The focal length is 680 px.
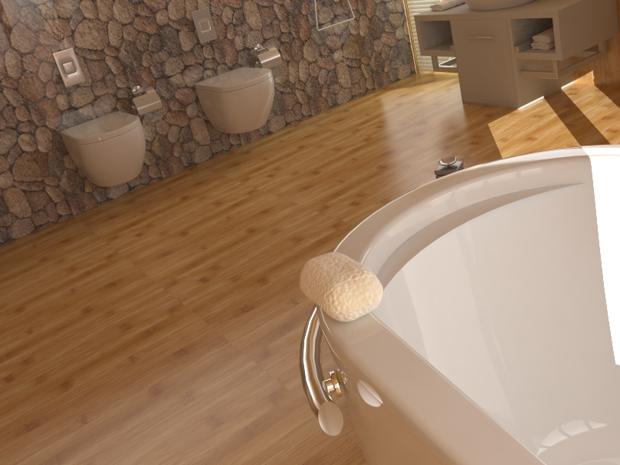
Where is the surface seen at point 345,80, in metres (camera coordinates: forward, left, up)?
(4.99, -0.26, 1.12)

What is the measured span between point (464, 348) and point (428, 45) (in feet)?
11.0

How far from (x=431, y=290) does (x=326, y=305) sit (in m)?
0.47

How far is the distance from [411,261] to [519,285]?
0.31 metres

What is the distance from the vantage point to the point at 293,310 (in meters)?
2.54

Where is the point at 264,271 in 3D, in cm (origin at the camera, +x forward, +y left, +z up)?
(288, 19, -16)

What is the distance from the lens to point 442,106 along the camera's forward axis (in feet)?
14.4

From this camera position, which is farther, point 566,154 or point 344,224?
point 344,224

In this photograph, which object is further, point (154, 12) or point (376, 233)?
point (154, 12)

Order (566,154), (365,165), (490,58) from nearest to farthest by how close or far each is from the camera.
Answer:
1. (566,154)
2. (365,165)
3. (490,58)

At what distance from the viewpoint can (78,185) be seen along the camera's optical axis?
4134mm

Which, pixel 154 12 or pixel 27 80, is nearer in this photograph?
pixel 27 80

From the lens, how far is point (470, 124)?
3943 millimetres

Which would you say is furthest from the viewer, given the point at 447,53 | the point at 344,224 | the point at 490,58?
the point at 447,53

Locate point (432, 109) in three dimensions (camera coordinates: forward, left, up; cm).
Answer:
(439, -80, 80)

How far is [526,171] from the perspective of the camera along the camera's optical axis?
148 cm

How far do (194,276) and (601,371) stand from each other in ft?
6.15

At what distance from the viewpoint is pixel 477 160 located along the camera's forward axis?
3420 mm

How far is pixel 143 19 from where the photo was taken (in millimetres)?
4108

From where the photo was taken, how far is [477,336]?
1.54 metres

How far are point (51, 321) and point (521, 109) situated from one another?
2.80 m

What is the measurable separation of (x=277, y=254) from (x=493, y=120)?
1.69m

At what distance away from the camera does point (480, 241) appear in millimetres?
1512
